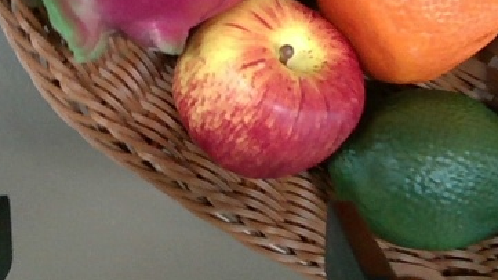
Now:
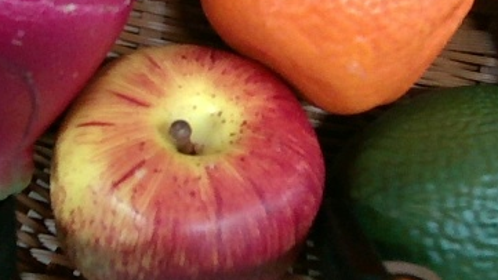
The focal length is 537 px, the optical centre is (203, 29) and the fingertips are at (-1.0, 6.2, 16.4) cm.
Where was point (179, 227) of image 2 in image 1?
[276, 104]
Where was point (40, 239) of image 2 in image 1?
[146, 96]
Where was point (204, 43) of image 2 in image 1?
[307, 5]
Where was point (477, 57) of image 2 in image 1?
[474, 80]
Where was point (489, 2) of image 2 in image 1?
[497, 45]
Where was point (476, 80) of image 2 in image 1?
[468, 95]
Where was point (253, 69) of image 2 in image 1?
[337, 32]
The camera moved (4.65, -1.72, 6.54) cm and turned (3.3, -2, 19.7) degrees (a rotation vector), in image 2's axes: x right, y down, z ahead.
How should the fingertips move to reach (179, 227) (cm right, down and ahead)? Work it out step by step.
Same point in image 1: (276, 104)
Lens distortion: small
Corrected for the turn = (276, 104) rotated by (-3.3, 2, -19.7) degrees = (322, 103)
Parallax in x = 322 - 179 = 143 px
Pixels from centre = 322 - 203 = 119 px
Depth = (focal length * move right - pixels from centre * move ahead) / parallax = (537 * 4.65 - 119 * 6.54) / 143 = (2497.05 - 778.26) / 143 = 1718.79 / 143 = 12.0 cm
Right of the camera = (x - centre x) * depth / focal length = (179 - 203) * 12.0 / 537 = -0.5 cm
Down from the camera = (y - centre y) * depth / focal length = (227 - 29) * 12.0 / 537 = 4.4 cm
Offset = (right, down, depth) - fingertips = (-0.5, 4.4, 12.0) - (-1.0, 6.2, 16.4) = (0.5, -1.8, -4.4) cm
Between the fingers? no
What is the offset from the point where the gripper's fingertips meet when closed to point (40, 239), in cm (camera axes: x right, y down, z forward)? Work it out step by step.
Same point in image 1: (146, 96)
Lens distortion: small
Corrected for the turn = (146, 96) rotated by (-3.3, 2, -19.7) degrees = (195, 139)
Parallax in x = 195 - 40 = 155 px
Pixels from centre = 195 - 203 = -8 px
Depth = (focal length * move right - pixels from centre * move ahead) / parallax = (537 * 4.65 - (-8) * 6.54) / 155 = (2497.05 - (-52.32)) / 155 = 2549.37 / 155 = 16.4 cm
Right of the camera = (x - centre x) * depth / focal length = (40 - 203) * 16.4 / 537 = -5.0 cm
Down from the camera = (y - centre y) * depth / focal length = (239 - 29) * 16.4 / 537 = 6.4 cm
Offset = (right, down, depth) - fingertips = (-5.0, 6.4, 16.4) - (-1.0, 6.2, 16.4) = (-4.0, 0.2, 0.0) cm
Between the fingers? maybe
